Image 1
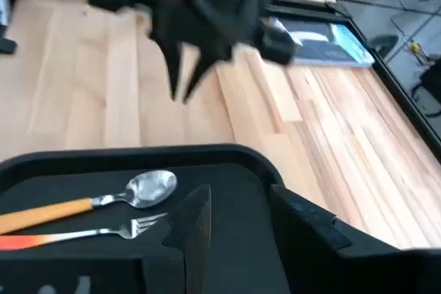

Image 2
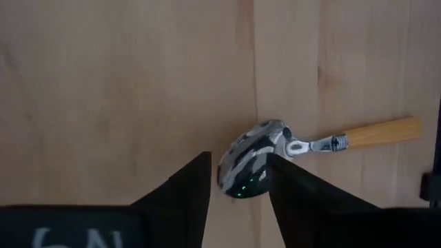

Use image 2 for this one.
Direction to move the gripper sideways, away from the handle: left.
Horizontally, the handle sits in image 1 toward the left.
